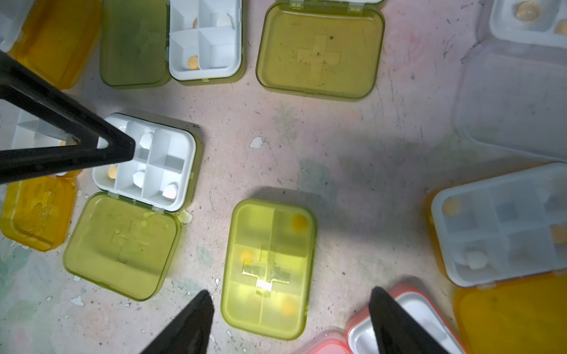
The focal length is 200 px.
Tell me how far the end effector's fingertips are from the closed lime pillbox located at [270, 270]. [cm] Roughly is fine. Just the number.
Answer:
6
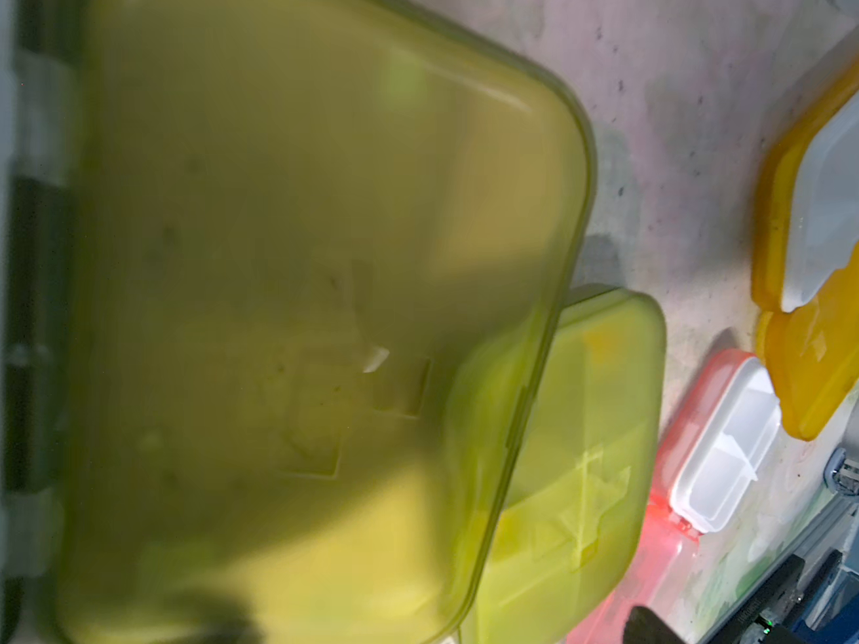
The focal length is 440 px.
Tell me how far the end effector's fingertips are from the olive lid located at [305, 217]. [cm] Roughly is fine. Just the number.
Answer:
8
